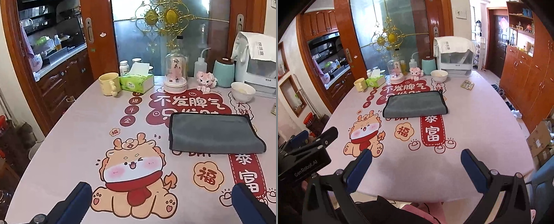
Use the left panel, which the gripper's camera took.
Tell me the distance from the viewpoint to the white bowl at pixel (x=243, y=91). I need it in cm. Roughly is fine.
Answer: 63 centimetres.
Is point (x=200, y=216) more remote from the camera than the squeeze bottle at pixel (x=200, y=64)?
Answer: Nope.
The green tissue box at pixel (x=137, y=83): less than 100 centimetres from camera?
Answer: Yep.
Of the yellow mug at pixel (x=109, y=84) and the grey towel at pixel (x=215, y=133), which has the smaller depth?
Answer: The grey towel.
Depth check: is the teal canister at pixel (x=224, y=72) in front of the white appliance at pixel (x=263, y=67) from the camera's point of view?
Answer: Nope.
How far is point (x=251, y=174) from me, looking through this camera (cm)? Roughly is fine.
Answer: 34 centimetres.
